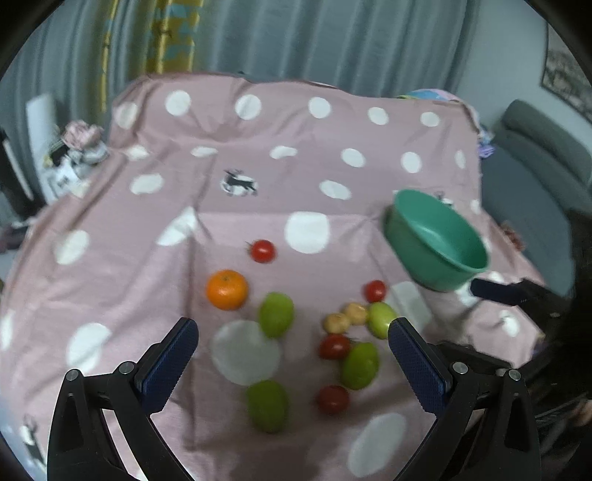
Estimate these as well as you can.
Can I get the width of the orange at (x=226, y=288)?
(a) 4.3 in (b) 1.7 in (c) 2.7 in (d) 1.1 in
(b) 1.7 in
